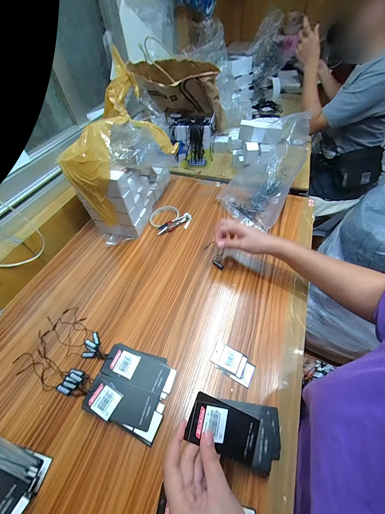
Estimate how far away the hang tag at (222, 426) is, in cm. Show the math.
Endpoints: (189, 415), (256, 443)
Physical size ~ 9.0 cm
Size in the image = sqrt((256 - 189)**2 + (443 - 415)**2) = 73 px
Focal length ~ 210 px
Depth = focal length * physical size / size in the image = 210 * 9.0 / 73 = 25.9 cm
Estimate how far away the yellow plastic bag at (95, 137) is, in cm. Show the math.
Endpoints: (113, 45), (110, 227)
Physical size ~ 42.4 cm
Size in the image = sqrt((113 - 110)**2 + (227 - 45)**2) = 182 px
Depth = focal length * physical size / size in the image = 210 * 42.4 / 182 = 48.9 cm
